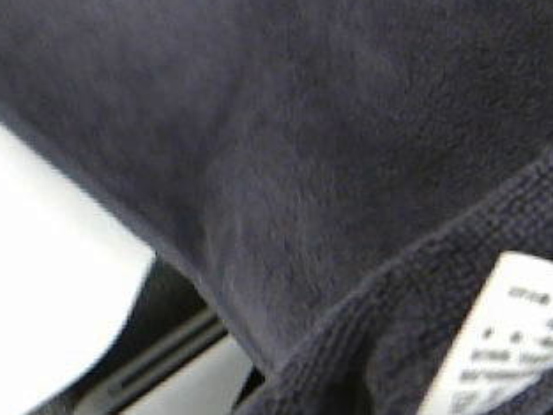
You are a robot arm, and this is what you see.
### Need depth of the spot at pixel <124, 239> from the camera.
28.9 cm

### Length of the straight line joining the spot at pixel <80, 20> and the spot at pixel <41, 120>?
3.3 cm

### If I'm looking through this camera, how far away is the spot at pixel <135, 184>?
28.0 cm

